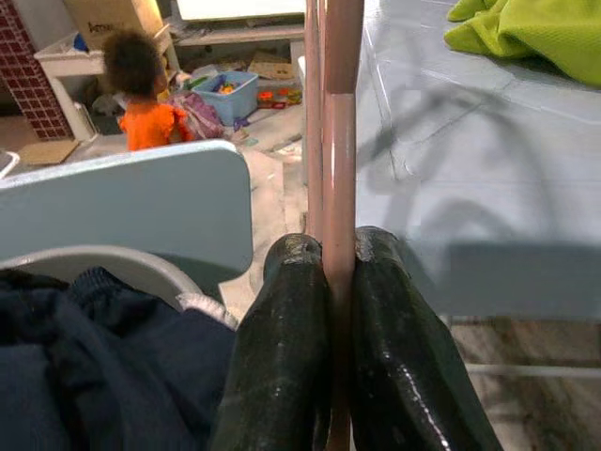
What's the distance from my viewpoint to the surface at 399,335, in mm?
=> 60 mm
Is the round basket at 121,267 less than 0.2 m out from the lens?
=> No
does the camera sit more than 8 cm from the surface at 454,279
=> Yes
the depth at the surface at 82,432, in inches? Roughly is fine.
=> 8 in
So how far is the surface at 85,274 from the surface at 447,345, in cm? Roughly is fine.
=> 37 cm
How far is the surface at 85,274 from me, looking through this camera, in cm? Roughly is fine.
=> 36 cm
